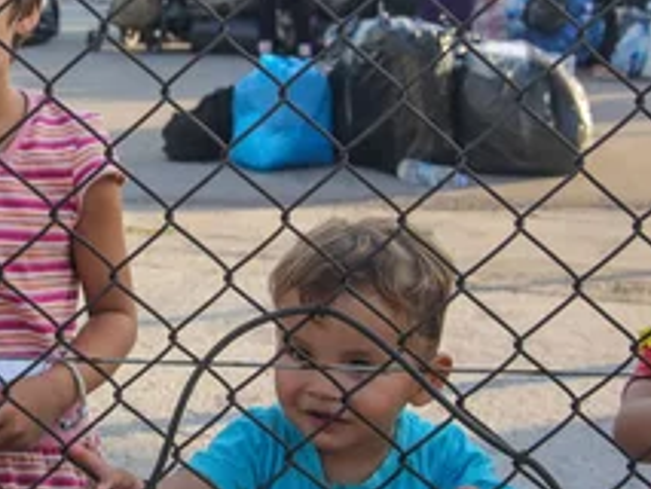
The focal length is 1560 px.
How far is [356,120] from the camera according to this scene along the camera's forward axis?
784 cm

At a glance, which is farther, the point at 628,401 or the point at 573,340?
the point at 573,340

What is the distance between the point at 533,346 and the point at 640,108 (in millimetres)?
3229

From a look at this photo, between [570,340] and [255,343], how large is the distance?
1.01 metres

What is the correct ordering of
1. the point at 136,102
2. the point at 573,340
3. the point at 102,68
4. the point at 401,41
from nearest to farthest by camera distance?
the point at 573,340 < the point at 401,41 < the point at 136,102 < the point at 102,68

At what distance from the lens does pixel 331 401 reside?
192cm

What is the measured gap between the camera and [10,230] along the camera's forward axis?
6.75 ft

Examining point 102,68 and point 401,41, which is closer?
point 401,41

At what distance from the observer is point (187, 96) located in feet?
35.2

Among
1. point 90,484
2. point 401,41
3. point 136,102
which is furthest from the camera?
point 136,102

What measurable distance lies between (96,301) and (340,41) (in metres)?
0.49

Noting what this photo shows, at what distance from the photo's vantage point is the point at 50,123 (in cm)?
209

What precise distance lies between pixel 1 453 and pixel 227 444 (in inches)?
11.8

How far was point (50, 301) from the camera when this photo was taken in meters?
2.09

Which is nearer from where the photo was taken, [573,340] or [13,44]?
[13,44]

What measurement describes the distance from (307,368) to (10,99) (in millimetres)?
617

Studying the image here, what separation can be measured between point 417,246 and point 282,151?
5.85m

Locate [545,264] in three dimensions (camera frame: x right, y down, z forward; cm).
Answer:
(85, 7, 632)

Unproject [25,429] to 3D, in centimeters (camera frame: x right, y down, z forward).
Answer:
(-38, 24, 197)

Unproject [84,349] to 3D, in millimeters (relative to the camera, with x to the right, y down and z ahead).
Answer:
(-320, 140, 2062)

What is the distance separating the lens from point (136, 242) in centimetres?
645

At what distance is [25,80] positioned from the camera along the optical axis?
39.2 ft

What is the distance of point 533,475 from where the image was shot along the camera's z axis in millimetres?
1910
